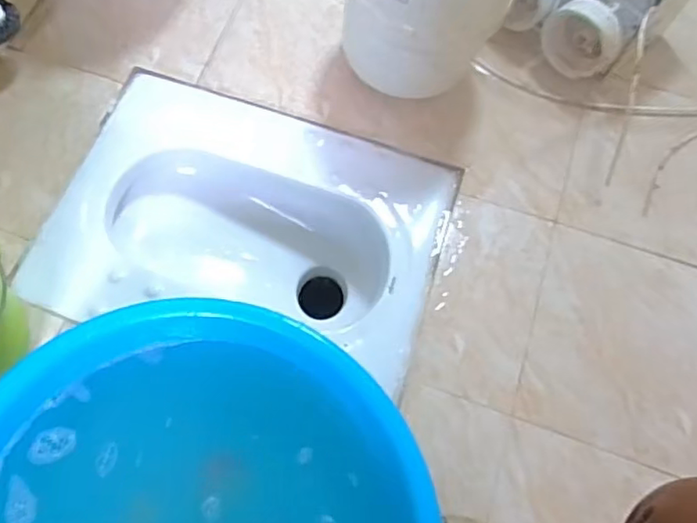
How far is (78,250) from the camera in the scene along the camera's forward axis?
2.759 ft

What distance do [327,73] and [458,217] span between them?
0.322 m

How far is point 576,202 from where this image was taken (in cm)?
93.1

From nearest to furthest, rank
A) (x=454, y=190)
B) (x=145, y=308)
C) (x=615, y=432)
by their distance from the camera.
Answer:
(x=145, y=308)
(x=615, y=432)
(x=454, y=190)

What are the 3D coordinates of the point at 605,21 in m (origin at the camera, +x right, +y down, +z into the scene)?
(0.363, -0.341, 0.898)

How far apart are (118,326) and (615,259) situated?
2.245 feet

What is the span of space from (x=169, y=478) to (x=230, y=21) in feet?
2.438

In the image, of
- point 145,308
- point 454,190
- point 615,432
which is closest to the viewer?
point 145,308

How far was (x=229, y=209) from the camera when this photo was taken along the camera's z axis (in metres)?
0.953

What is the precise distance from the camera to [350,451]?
650mm

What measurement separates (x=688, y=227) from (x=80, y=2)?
104.3 cm

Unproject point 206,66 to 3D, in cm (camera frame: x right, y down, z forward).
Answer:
(-23.4, -32.0, 98.2)

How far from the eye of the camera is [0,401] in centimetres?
58.6

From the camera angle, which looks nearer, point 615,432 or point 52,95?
point 615,432

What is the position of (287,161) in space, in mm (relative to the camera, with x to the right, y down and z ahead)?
(-97, -156, 943)

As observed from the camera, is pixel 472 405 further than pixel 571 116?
No

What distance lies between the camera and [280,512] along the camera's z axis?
24.99 inches

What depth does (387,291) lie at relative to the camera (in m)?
0.869

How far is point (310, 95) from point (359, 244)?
0.257 meters

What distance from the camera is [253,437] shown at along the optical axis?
663mm

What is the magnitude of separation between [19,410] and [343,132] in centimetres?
59.4

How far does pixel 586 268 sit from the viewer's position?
2.932 ft

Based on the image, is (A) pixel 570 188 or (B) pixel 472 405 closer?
(B) pixel 472 405
